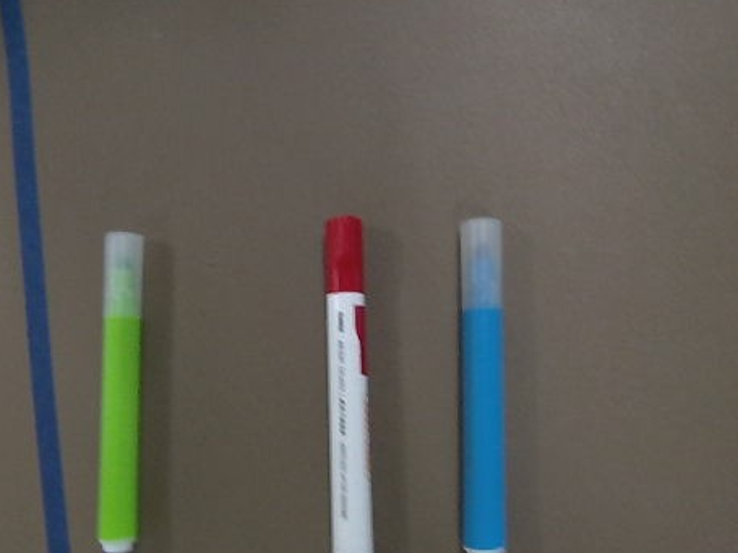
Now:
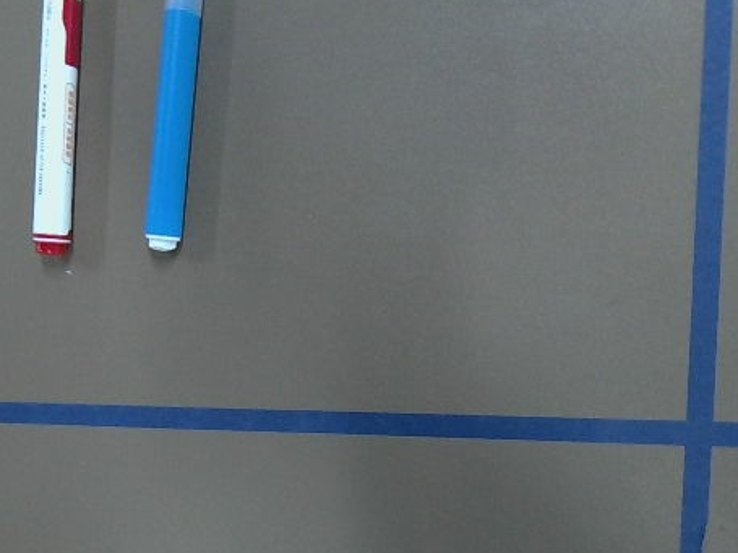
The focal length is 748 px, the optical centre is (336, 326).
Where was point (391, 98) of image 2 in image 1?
[720, 374]
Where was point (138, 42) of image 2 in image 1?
[426, 340]
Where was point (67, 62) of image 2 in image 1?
[362, 372]
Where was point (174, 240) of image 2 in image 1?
[499, 552]
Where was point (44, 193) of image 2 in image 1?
[347, 516]
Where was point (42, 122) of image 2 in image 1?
[339, 439]
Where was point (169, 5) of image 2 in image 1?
[470, 305]
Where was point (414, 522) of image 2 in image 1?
out of view
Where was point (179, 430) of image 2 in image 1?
out of view
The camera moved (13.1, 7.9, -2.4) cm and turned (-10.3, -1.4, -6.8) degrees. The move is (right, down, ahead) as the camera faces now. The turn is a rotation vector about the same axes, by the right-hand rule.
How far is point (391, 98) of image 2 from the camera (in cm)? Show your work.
Same point in image 1: (720, 374)
Lens distortion: small
Corrected for the turn = (720, 374) rotated by (10.3, 1.4, 6.8) degrees = (743, 286)
Shift in x = 743 − 391 = 352 px
Pixels from centre = 743 − 336 = 407 px
Depth = (focal length × move right − pixels from centre × move ahead) ÷ shift = (748 × 13.1 − 407 × (-2.4)) ÷ 352 = (9798.8 − (-976.8)) ÷ 352 = 10775.6 ÷ 352 = 30.6 cm
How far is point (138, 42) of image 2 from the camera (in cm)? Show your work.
Same point in image 1: (426, 340)
Lens distortion: small
Corrected for the turn = (426, 340) rotated by (10.3, 1.4, 6.8) degrees = (452, 217)
Shift in x = 452 − 138 = 314 px
Pixels from centre = 452 − 336 = 116 px
Depth = (focal length × move right − pixels from centre × move ahead) ÷ shift = (748 × 13.1 − 116 × (-2.4)) ÷ 314 = (9798.8 − (-278.4)) ÷ 314 = 10077.2 ÷ 314 = 32.1 cm
